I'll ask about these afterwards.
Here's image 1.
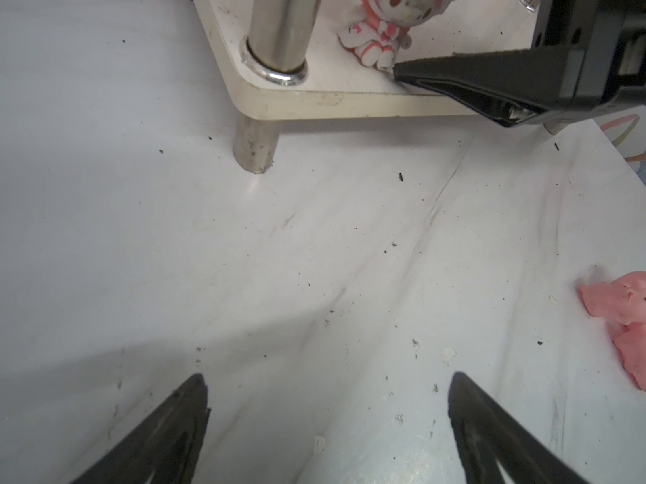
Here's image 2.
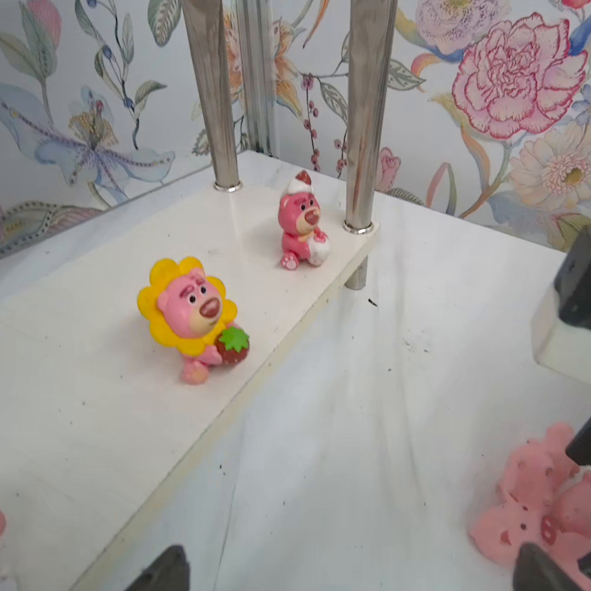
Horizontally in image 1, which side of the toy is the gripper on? Left.
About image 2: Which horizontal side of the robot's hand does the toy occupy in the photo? Left.
